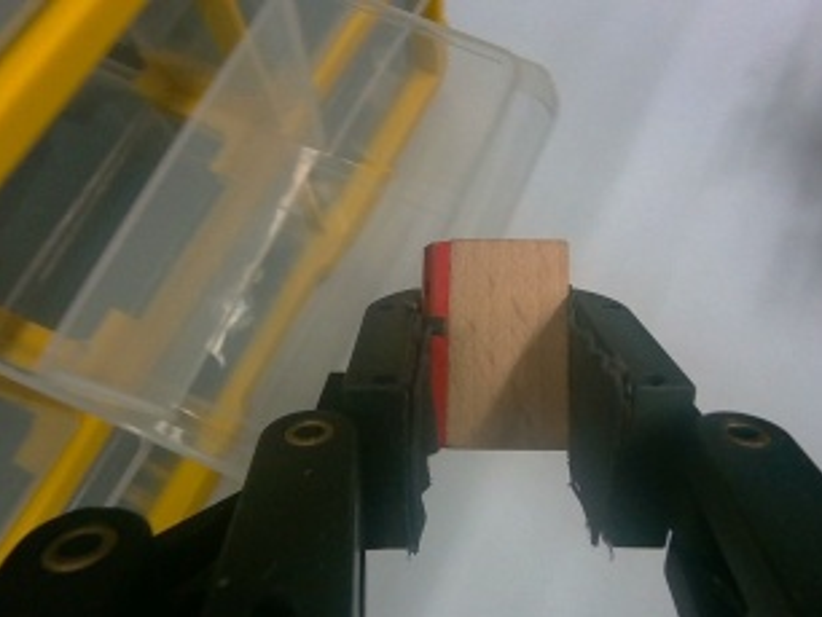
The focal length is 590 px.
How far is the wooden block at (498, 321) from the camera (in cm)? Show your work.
Real size: about 3.1 cm
Edges: (498, 242), (498, 446)
Apparent size = 446 - 242 = 204 px
Depth = focal length * real size / apparent size = 590 * 3.1 / 204 = 9.0 cm
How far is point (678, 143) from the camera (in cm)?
36.5
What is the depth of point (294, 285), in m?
0.305
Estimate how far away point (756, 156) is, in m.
0.362
